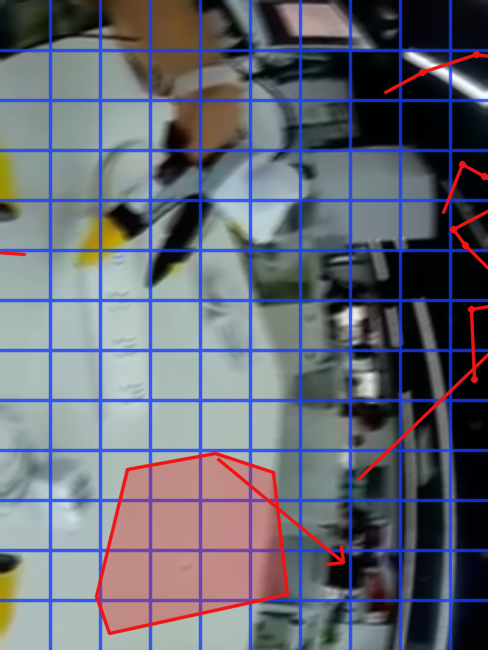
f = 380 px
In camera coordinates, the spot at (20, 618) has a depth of 18.0 cm.
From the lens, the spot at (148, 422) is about 42.0 cm away.
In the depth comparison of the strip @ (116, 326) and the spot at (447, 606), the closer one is the strip @ (116, 326).
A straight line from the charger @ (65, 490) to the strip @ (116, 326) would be 16.3 cm long.
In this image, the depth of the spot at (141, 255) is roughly 45.7 cm.
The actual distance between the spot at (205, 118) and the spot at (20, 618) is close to 44.6 cm.
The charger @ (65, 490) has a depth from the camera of 22.5 cm.
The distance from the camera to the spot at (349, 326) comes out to 532.2 cm.
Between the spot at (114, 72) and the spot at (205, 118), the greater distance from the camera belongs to the spot at (114, 72).
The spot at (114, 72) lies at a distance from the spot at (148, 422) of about 50.1 cm.
